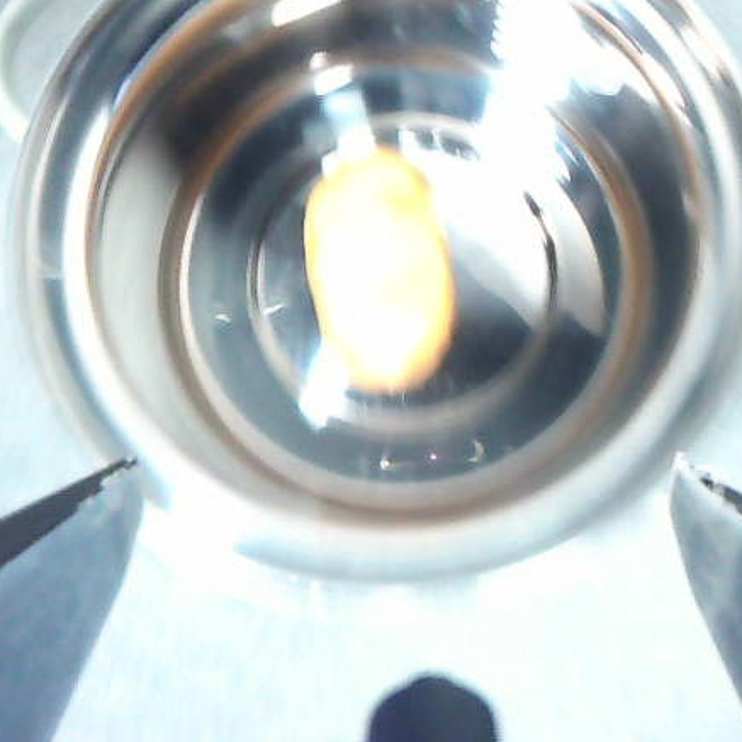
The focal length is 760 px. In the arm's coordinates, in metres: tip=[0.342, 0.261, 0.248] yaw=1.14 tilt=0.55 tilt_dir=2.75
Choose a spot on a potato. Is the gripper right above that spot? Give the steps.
Potato: at (379, 272)
Spot straight below the gripper: (427, 476)
Offset right in the picture ≈ -0.017 m
Offset up in the picture ≈ 0.067 m
Picture right, in the arm's axes = (cos(yaw), sin(yaw)) = (cos(1.14), sin(1.14)) = (0.418, 0.909)
Picture up, in the arm's axes = (-sin(yaw), cos(yaw)) = (-0.909, 0.418)
Move = offset right * picture right + offset up * picture up = -0.017 * (0.418, 0.909) + 0.067 * (-0.909, 0.418) = (-0.068, 0.013) m
New position = tip + move = (0.342, 0.261) + (-0.068, 0.013) = (0.274, 0.274) m
Distance to move = sqrt((-0.068)^2 + 0.013^2) = 0.069 m
Lined up (within 0.02 m)? 0.069 >= 0.02, so no
